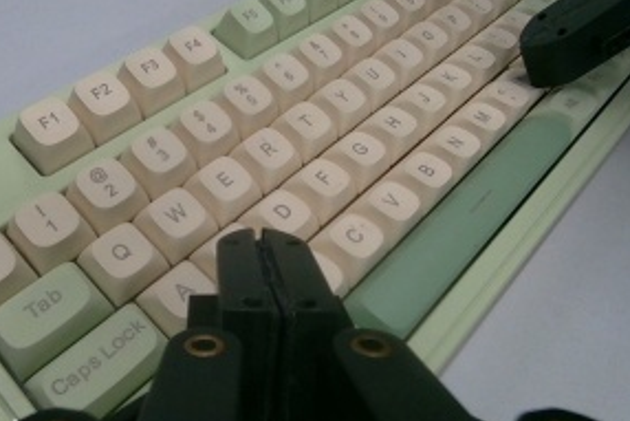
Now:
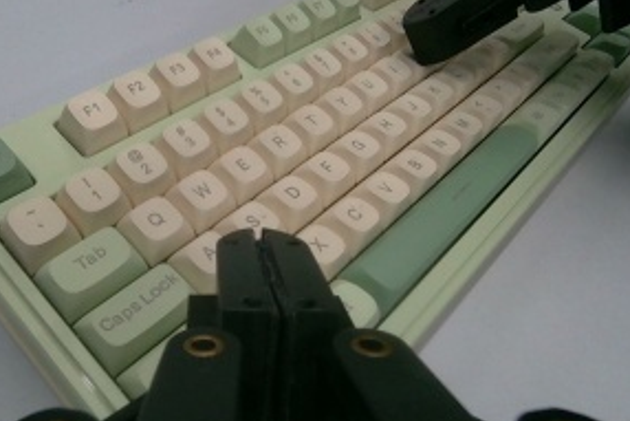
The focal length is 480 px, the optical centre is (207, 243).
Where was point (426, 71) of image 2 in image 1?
[440, 55]
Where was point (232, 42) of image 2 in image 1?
[216, 30]
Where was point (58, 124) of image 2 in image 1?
[13, 138]
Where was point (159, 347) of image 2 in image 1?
hidden
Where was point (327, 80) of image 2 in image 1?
[324, 71]
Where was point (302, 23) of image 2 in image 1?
[297, 3]
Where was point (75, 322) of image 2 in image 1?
[26, 381]
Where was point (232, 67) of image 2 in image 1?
[215, 60]
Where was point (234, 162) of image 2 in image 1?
[215, 176]
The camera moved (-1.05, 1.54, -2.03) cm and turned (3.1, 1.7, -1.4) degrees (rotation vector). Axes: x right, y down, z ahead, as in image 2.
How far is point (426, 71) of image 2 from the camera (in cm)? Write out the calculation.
In image 1: (440, 55)
Lens distortion: small
With the camera's turn undone = (440, 55) rotated by (-3.1, -1.7, 1.4) degrees = (423, 92)
Shift in y = 92 - 71 = 21 px
Pixels from centre = 92 - 243 = -151 px
Depth = (focal length * move down - pixels from centre * move ahead) / shift = (480 * 1.54 - (-151) * (-2.03)) / 21 = (739.2 - 306.53) / 21 = 432.67 / 21 = 20.6 cm
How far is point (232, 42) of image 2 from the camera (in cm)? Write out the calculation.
In image 1: (216, 30)
Lens distortion: small
With the camera's turn undone = (216, 30) rotated by (-3.1, -1.7, 1.4) degrees = (206, 61)
Shift in x = 206 - 232 = -26 px
Pixels from centre = 206 - 207 = -1 px
Depth = (focal length * move right - pixels from centre * move ahead) / shift = (480 * (-1.05) - (-1) * (-2.03)) / (-26) = (-504 - 2.03) / (-26) = -506.03 / (-26) = 19.5 cm
